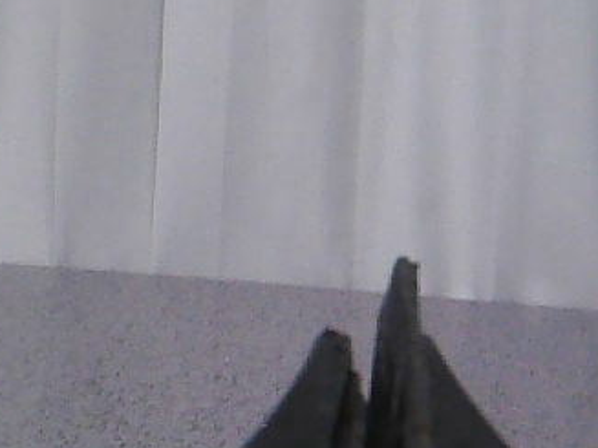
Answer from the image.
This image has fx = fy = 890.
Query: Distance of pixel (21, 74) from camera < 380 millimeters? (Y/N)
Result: N.
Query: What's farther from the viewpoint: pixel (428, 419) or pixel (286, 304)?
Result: Pixel (286, 304).
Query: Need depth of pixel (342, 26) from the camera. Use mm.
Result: Roughly 772 millimeters.
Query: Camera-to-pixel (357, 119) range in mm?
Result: Roughly 789 millimeters.
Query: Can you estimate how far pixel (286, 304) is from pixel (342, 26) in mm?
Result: Roughly 245 millimeters.
